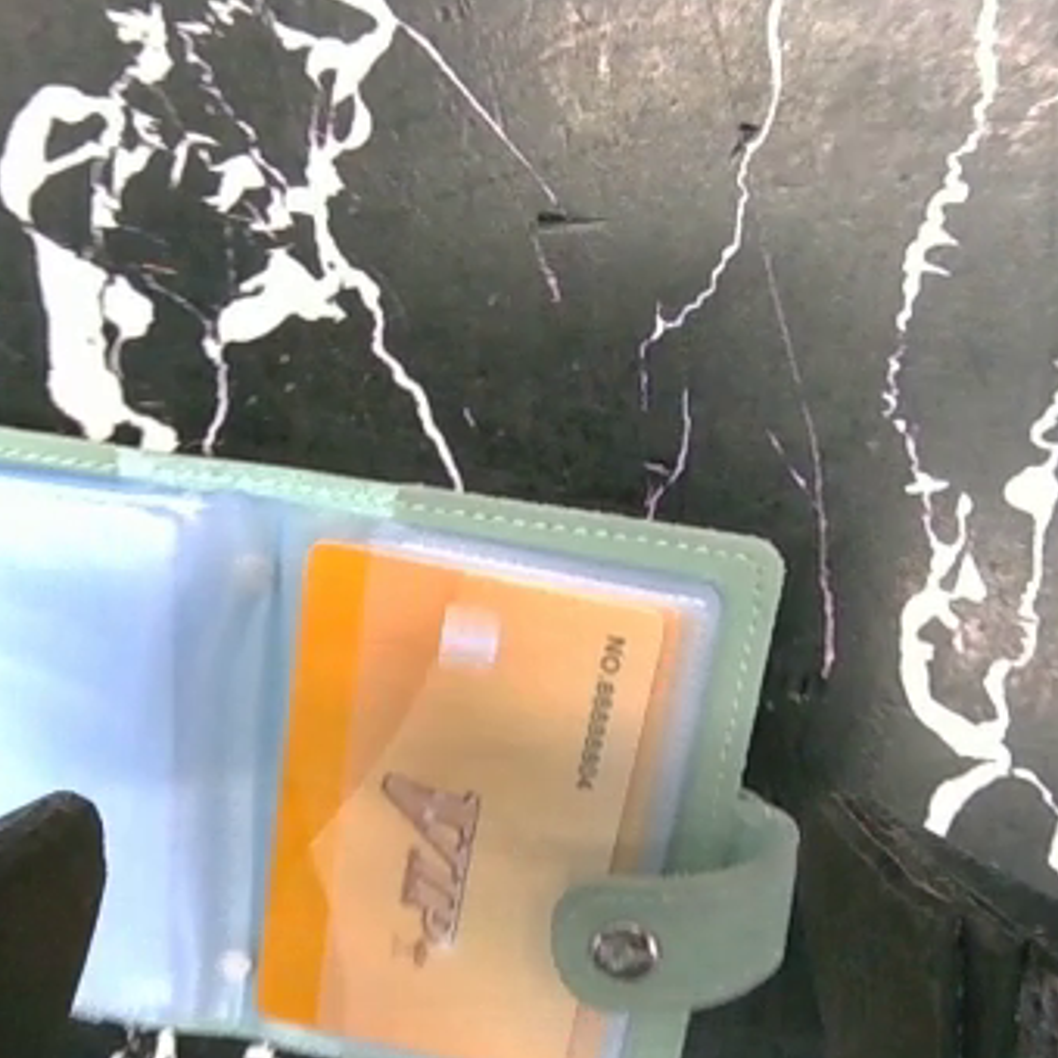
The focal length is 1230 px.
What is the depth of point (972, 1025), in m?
0.098
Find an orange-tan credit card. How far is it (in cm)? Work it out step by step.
Location: (468, 701)
Edges: (282, 781), (619, 844)
Size in pixels = sqrt((619 - 282)**2 + (844 - 781)**2) = 343 px
Actual size ~ 5.4 cm
Depth = focal length * actual size / size in pixels = 1230 * 5.4 / 343 = 19.4 cm
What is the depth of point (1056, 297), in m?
0.165
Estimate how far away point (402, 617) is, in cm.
18.3
